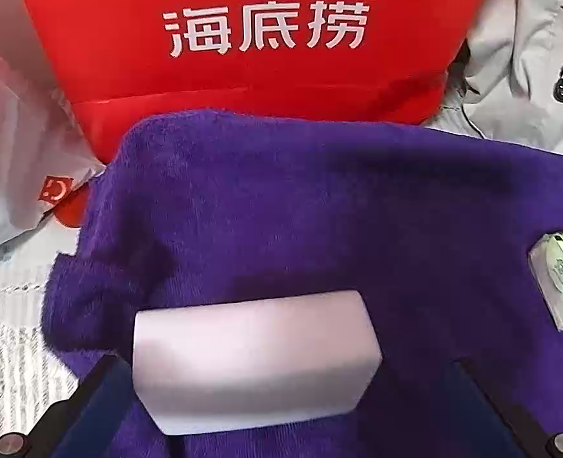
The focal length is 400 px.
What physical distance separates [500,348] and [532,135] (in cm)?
14.7

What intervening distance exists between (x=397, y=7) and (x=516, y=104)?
0.122 metres

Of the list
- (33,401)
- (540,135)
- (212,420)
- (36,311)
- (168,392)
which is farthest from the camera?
(540,135)

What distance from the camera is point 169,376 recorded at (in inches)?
4.57

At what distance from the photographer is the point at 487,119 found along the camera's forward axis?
0.255 meters

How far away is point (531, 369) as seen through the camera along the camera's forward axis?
0.177 meters

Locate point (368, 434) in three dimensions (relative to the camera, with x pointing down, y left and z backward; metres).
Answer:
(0.093, -0.039, -0.160)

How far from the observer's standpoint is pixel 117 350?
14.0 centimetres

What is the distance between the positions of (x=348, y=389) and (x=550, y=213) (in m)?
0.191

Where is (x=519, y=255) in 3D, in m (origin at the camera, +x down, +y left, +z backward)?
(0.015, -0.146, -0.213)

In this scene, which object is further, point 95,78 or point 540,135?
point 540,135

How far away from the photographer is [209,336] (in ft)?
0.409

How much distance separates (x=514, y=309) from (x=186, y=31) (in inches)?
8.92

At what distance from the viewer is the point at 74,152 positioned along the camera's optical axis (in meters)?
0.230

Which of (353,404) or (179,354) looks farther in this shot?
(353,404)

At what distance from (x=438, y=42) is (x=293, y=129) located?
9.5 cm

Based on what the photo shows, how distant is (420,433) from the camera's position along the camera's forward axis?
161 millimetres

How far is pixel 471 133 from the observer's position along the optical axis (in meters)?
0.273

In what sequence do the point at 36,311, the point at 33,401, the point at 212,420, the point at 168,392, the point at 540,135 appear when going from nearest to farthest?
the point at 168,392 < the point at 212,420 < the point at 33,401 < the point at 36,311 < the point at 540,135

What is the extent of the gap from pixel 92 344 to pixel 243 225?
0.341ft

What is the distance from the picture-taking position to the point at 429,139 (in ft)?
0.711

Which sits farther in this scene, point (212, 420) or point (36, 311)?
point (36, 311)

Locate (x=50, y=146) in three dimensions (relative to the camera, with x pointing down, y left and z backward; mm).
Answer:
(-53, 144, -214)
